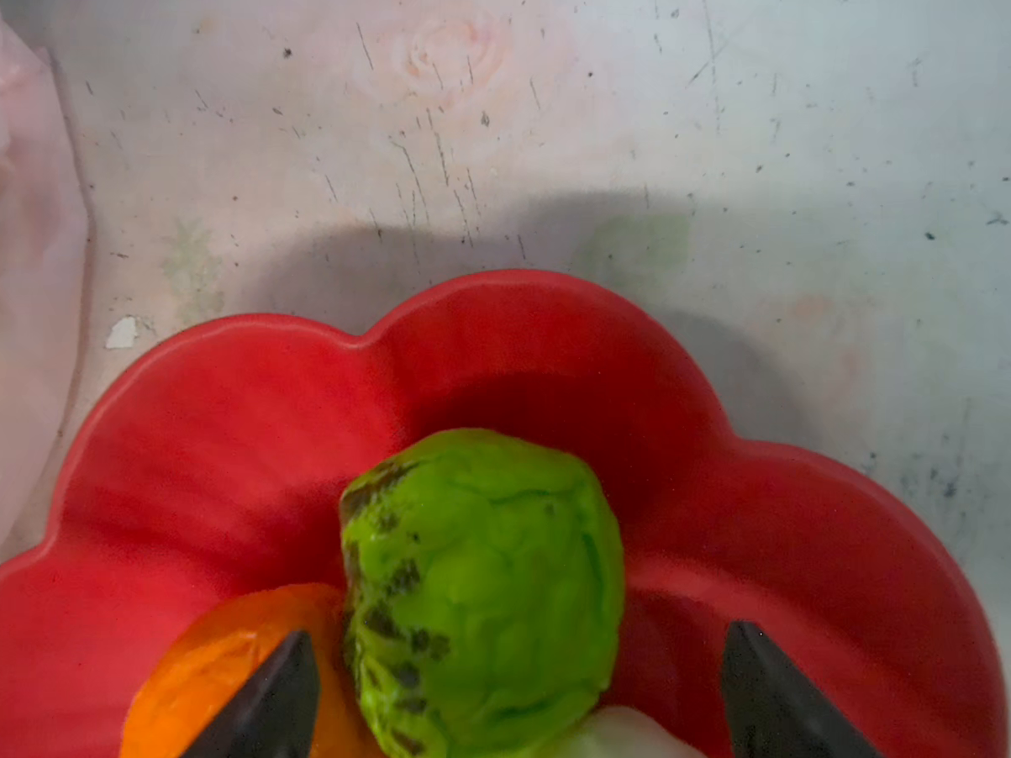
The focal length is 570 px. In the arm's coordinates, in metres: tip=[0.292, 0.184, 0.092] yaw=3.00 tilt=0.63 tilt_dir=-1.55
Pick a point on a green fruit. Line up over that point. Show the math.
Green fruit: at (485, 608)
Where the gripper would land: (513, 628)
Error right in the image ≈ -0.006 m
Error up in the image ≈ 0.003 m
Image right, in the arm's axes = (cos(yaw), sin(yaw)) = (cos(3.00), sin(3.00)) = (-0.990, 0.141)
Image up, in the arm's axes = (-sin(yaw), cos(yaw)) = (-0.141, -0.990)
Move = error right · image right + error up · image up = -0.006 · (-0.990, 0.141) + 0.003 · (-0.141, -0.990) = (0.006, -0.004) m
Goal = tip + move = (0.292, 0.184) + (0.006, -0.004) = (0.298, 0.180) m
Length of the move = √(0.006² + (-0.004)²) = 0.007 m
Already lined up (within 0.02 m)? 0.007 < 0.02, so yes
